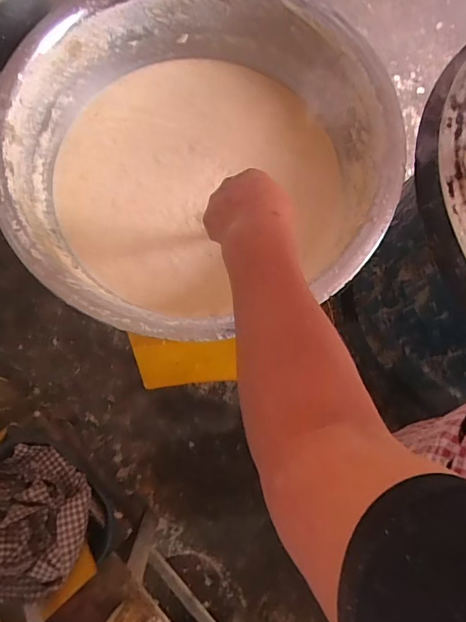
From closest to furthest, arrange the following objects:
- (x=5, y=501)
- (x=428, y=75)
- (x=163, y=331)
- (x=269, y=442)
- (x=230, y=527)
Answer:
(x=269, y=442), (x=163, y=331), (x=5, y=501), (x=230, y=527), (x=428, y=75)

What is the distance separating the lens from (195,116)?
2.487 feet

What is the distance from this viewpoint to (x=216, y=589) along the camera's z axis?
1083mm

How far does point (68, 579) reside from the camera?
2.347ft

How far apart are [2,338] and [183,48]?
0.883 m

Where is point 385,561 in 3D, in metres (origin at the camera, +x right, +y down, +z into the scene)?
(0.051, 0.085, 0.160)

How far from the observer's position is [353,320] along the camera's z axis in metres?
1.133

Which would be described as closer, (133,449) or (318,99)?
(318,99)

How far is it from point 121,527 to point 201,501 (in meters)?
0.324

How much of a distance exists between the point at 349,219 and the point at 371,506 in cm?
53.6

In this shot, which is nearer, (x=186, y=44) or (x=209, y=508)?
(x=186, y=44)

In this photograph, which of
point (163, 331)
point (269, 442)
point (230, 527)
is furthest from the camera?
point (230, 527)

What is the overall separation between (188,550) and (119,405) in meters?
0.380

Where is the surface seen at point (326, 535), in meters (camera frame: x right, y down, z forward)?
(0.038, 0.092, 0.192)

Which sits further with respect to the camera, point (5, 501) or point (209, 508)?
point (209, 508)

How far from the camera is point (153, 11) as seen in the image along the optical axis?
0.690 metres

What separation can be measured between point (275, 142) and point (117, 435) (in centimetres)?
80.1

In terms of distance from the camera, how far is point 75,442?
1.022 metres

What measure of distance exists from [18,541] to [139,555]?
0.961ft

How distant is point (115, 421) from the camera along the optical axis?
1142mm

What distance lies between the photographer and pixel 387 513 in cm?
17.3

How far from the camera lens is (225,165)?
0.734 m

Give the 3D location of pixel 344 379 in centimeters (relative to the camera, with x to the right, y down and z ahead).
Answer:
(6.7, 4.0, 27.7)
